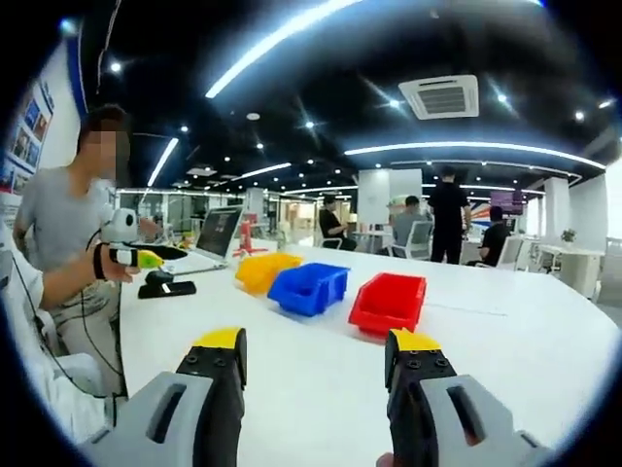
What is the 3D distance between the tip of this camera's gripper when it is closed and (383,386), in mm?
164

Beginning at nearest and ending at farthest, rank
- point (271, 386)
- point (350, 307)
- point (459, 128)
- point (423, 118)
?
point (271, 386), point (350, 307), point (423, 118), point (459, 128)

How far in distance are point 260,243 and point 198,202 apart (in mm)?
4579

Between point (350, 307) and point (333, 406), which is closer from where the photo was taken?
point (333, 406)

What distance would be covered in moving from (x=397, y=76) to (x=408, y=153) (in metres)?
2.543

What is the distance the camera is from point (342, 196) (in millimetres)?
5202

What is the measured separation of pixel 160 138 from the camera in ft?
10.101

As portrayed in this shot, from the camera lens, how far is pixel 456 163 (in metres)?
3.892

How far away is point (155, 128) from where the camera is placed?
2708 mm

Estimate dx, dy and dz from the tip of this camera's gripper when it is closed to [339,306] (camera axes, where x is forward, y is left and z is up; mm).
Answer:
(319, -45, -108)

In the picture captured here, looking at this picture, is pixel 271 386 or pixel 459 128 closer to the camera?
pixel 271 386

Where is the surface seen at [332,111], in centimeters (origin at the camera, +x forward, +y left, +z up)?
(283.9, -28.5, 196.6)

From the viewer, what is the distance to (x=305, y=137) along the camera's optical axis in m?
3.835

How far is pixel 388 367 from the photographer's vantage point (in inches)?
3.41

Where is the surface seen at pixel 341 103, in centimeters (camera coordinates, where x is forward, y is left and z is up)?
(259.4, -39.7, 195.7)

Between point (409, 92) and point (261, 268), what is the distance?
2.427m

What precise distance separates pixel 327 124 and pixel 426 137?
189.0cm

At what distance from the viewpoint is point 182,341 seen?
0.814 feet

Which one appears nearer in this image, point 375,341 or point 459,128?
point 375,341

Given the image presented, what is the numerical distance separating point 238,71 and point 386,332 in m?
2.566

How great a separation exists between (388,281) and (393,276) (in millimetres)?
16

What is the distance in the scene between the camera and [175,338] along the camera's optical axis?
25.3 centimetres

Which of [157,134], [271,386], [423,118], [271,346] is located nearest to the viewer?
[271,386]

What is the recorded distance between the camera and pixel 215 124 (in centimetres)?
308.3

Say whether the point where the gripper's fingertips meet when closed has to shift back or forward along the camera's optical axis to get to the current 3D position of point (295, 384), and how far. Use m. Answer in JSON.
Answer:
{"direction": "forward", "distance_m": 0.075}

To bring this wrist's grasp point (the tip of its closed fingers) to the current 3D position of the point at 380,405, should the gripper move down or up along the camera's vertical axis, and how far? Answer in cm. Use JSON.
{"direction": "down", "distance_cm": 13.4}

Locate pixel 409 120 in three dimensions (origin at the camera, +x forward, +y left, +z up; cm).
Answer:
(271.8, -154.7, 187.7)
